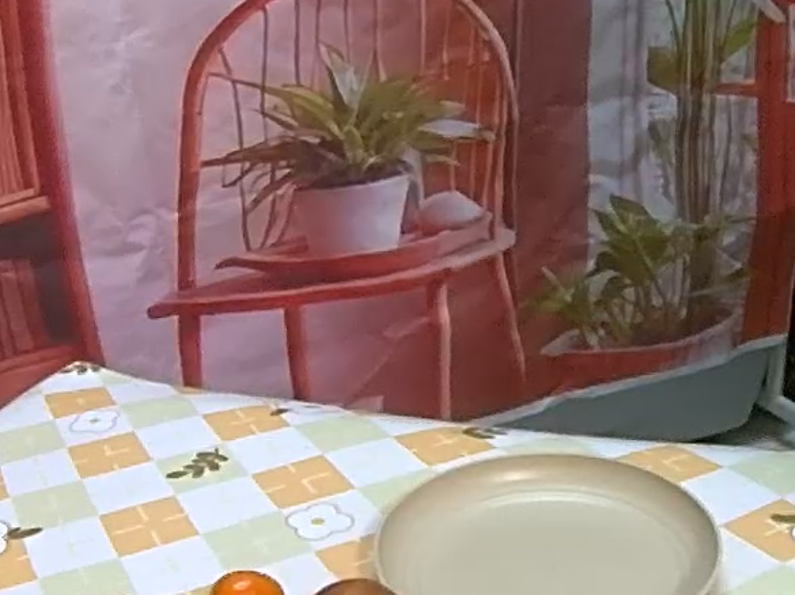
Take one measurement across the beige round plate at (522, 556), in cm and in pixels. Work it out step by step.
Physical size ≈ 19.7 cm
Opposite edges: (375, 557), (718, 557)
Apparent size = 718 - 375 = 343 px
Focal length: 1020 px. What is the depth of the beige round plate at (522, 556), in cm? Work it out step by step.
Distance from the camera = focal length × physical size / apparent size = 1020 × 19.7 / 343 = 58.6 cm
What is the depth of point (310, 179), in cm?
112.4
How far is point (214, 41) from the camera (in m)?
1.003
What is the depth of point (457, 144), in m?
1.208
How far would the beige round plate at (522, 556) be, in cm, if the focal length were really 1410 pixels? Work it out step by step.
Distance from the camera = focal length × physical size / apparent size = 1410 × 19.7 / 343 = 81.0 cm
